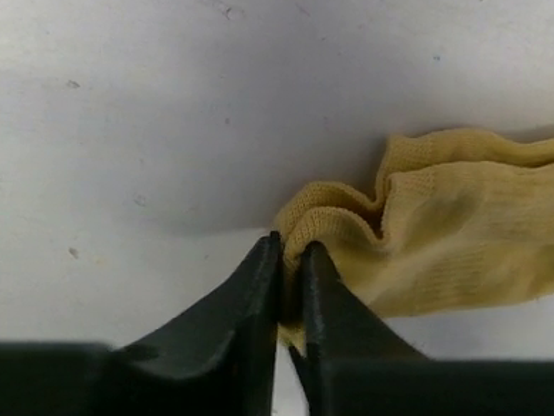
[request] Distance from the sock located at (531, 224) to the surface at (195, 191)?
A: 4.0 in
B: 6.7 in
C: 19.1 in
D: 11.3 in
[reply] A
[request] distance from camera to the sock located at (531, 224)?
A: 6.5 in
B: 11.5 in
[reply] A
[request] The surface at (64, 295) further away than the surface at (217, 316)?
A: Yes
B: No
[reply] A
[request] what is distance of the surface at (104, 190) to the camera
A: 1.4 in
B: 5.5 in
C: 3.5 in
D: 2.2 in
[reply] B
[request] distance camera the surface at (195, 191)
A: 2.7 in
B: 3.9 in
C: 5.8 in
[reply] C
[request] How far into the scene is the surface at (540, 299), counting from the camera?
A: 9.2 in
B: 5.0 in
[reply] A
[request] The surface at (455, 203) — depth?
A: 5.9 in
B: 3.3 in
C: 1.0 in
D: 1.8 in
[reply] A
